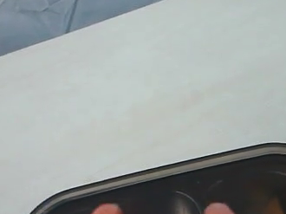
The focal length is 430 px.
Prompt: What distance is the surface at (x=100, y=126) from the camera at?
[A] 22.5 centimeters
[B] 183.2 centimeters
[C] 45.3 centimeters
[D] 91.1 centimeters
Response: C

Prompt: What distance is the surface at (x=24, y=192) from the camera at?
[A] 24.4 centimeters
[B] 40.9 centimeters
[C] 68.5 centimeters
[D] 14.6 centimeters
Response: B

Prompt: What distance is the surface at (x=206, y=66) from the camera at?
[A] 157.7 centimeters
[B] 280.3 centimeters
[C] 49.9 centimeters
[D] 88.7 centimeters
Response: C

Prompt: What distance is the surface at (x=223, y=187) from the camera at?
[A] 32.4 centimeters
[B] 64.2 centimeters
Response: A

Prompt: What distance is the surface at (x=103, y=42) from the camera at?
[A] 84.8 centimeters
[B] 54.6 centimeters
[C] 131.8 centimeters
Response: B

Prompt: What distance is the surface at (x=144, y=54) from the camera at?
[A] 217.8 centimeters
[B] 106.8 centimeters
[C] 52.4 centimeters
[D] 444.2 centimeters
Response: C

